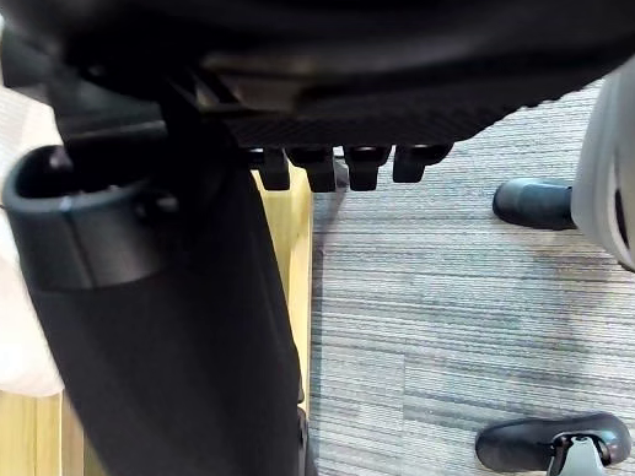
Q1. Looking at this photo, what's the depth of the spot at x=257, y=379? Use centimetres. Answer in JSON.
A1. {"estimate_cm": 6.5}

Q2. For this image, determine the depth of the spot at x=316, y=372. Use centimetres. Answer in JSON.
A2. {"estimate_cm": 62.3}

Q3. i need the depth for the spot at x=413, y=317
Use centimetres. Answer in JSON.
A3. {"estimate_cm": 57.2}

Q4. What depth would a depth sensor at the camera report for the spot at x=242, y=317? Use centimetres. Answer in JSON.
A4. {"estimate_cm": 6.0}

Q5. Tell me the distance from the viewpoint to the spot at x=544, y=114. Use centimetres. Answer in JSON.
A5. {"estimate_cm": 51.5}

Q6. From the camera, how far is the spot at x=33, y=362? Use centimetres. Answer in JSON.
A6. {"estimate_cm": 16.5}

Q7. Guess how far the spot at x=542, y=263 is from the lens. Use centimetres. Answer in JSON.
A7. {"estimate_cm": 51.2}

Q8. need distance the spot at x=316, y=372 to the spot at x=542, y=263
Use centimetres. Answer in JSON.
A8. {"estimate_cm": 38.7}

